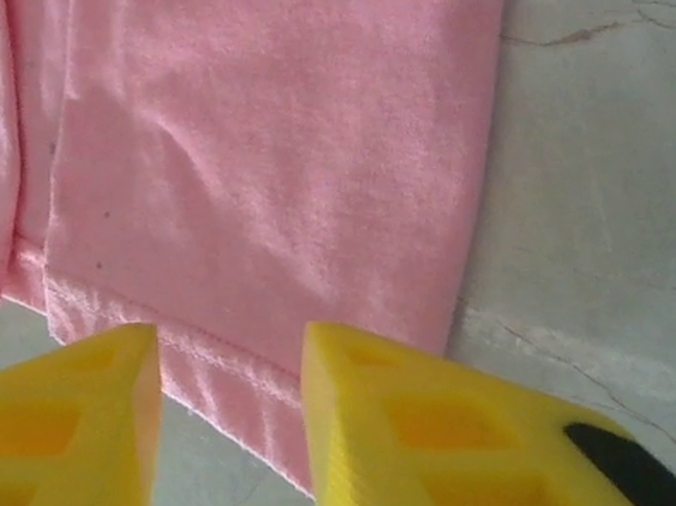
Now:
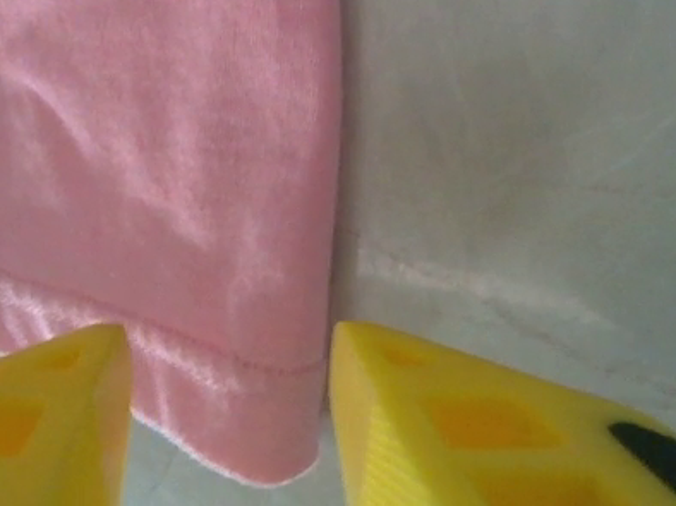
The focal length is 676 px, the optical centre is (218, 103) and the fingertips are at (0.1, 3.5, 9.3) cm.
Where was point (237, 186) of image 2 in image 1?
[368, 250]
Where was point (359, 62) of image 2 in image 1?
[502, 158]
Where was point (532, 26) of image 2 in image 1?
out of view
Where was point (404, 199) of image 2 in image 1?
[530, 285]
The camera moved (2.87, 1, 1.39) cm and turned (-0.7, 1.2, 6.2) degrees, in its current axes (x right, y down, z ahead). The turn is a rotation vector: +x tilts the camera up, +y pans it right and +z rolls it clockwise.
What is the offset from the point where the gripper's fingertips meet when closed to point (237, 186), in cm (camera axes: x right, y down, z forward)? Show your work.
Match in image 1: (368, 250)
Lens distortion: small
Without the rotation = (368, 250) rotated by (0.7, -1.2, -6.2) degrees = (367, 225)
Parallax in x = 367 - 237 = 130 px
Pixels from centre = 367 - 218 = 149 px
Depth = (focal length * move right - pixels from centre * move ahead) / parallax = (676 * 2.87 - 149 * 1.39) / 130 = (1940.12 - 207.11) / 130 = 1733.01 / 130 = 13.3 cm
Right of the camera = (x - centre x) * depth / focal length = (237 - 218) * 13.3 / 676 = 0.4 cm
Down from the camera = (y - centre y) * depth / focal length = (186 - 103) * 13.3 / 676 = 1.6 cm
Offset = (right, down, depth) - fingertips = (0.4, 1.6, 13.3) - (0.1, 3.5, 9.3) = (0.3, -1.9, 4.0) cm
Would the fingertips close on that exact spot? no
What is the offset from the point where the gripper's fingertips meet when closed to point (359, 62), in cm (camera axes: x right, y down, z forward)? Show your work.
Match in image 1: (502, 158)
Lens distortion: small
Without the rotation = (502, 158) rotated by (0.7, -1.2, -6.2) degrees = (489, 119)
Parallax in x = 489 - 359 = 130 px
Pixels from centre = 489 - 218 = 271 px
Depth = (focal length * move right - pixels from centre * move ahead) / parallax = (676 * 2.87 - 271 * 1.39) / 130 = (1940.12 - 376.69) / 130 = 1563.43 / 130 = 12.0 cm
Right of the camera = (x - centre x) * depth / focal length = (359 - 218) * 12.0 / 676 = 2.5 cm
Down from the camera = (y - centre y) * depth / focal length = (62 - 103) * 12.0 / 676 = -0.7 cm
Offset = (right, down, depth) - fingertips = (2.5, -0.7, 12.0) - (0.1, 3.5, 9.3) = (2.4, -4.2, 2.7) cm
Would the fingertips close on that exact spot? no
